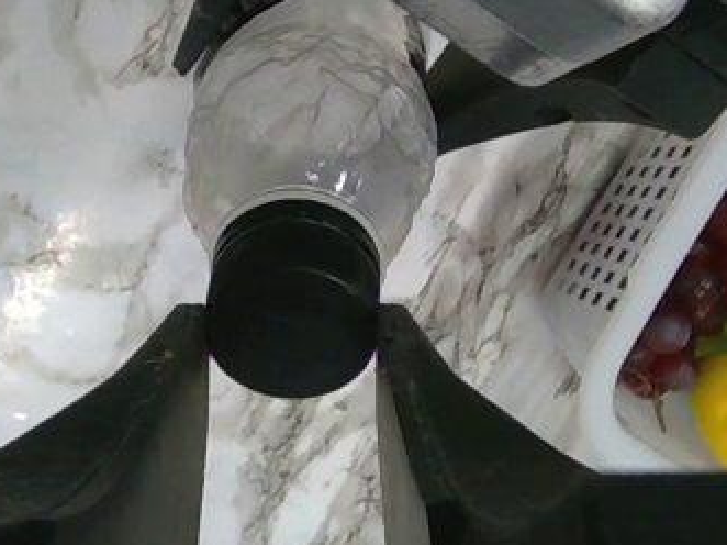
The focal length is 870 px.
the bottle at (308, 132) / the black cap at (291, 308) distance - 44 millimetres
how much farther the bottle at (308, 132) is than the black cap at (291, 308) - 29 millimetres
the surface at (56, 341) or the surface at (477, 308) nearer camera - the surface at (56, 341)
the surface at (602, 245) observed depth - 388 millimetres
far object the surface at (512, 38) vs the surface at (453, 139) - the surface at (453, 139)
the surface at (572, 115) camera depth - 189 millimetres
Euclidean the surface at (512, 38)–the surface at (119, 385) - 62 millimetres
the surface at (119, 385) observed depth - 106 millimetres
